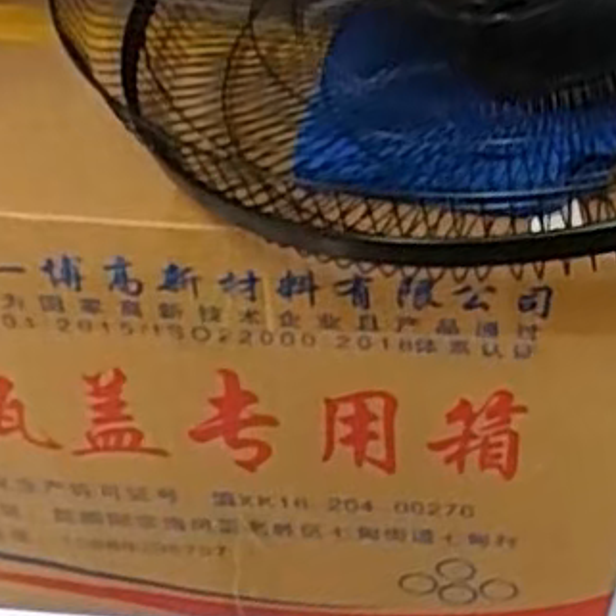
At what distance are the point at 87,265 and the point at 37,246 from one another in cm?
2.9

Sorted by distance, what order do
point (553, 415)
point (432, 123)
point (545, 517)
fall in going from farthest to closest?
point (545, 517)
point (553, 415)
point (432, 123)

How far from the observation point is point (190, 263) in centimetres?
67.2

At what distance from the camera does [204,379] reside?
2.437 ft

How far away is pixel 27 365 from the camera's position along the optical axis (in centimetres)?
76.2

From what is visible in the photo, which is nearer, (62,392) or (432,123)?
(432,123)

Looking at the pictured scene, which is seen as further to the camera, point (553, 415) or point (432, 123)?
point (553, 415)

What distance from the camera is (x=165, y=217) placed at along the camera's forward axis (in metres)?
0.656

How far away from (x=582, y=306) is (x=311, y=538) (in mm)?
311

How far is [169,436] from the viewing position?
0.790 m

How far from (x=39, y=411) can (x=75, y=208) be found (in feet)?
0.621

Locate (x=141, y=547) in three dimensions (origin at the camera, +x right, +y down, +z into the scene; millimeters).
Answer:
(-126, 184, 897)

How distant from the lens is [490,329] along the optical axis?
67.5cm

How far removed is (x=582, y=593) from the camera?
0.874 metres

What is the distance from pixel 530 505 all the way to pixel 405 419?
126 mm

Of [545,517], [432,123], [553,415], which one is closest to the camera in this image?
[432,123]

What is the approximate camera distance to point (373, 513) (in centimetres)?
83.0

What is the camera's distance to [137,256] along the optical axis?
0.673 m

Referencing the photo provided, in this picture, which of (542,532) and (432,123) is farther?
(542,532)

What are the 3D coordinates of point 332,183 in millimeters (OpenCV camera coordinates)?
(15, -70, 655)

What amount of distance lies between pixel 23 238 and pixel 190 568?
0.346m

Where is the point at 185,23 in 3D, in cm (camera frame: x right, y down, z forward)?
(-7.9, -18.6, 77.9)

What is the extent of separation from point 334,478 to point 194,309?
0.180 metres
